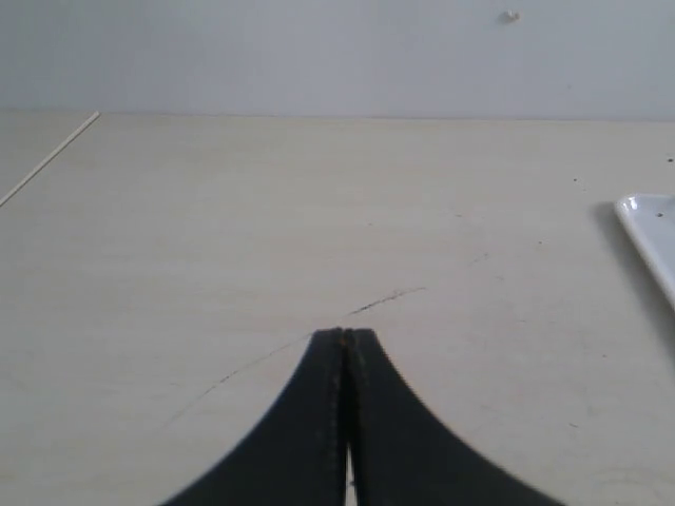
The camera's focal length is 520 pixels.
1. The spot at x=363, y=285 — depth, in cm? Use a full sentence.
The z-distance from the camera to the spot at x=363, y=285 is 40.0 centimeters.
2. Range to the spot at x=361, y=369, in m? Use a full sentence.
From the viewpoint of this photo, the spot at x=361, y=369 is 0.095 meters away.
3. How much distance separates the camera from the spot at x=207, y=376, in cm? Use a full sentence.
The spot at x=207, y=376 has a depth from the camera of 32.9 centimeters.
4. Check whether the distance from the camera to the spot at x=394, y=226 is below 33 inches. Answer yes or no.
yes
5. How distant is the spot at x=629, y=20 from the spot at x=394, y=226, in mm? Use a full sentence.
Going straight from the spot at x=394, y=226 to the spot at x=629, y=20 covers 384 millimeters.
